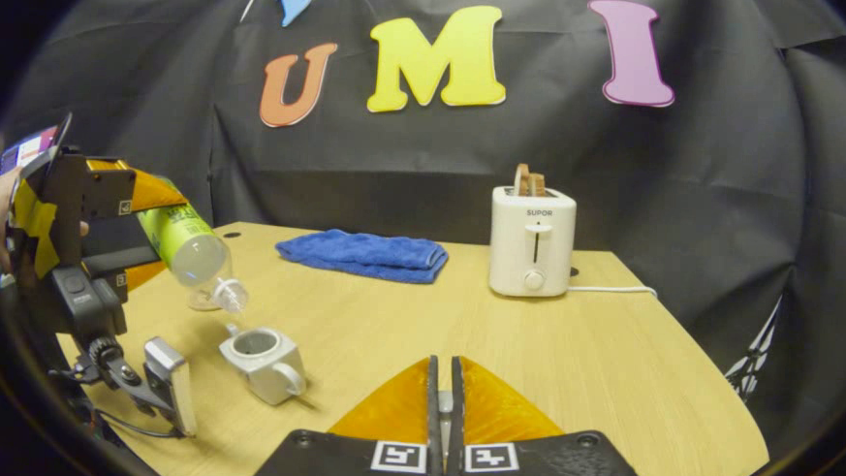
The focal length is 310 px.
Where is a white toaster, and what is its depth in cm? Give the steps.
Position in the image: (533, 242)
Edges: (490, 239), (573, 243)
Apparent size = √((573 − 490)² + (243 − 239)²) = 83 px
Physical size ≈ 12.0 cm
Depth = focal length × physical size / apparent size = 310 × 12.0 / 83 = 44.8 cm
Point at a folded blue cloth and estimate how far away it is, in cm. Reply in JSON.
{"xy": [362, 254], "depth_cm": 56.2}
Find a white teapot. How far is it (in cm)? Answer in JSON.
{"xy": [264, 363], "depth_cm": 18.0}
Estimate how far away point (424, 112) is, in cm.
66.0
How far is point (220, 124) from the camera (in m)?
0.847
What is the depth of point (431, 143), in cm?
66.7
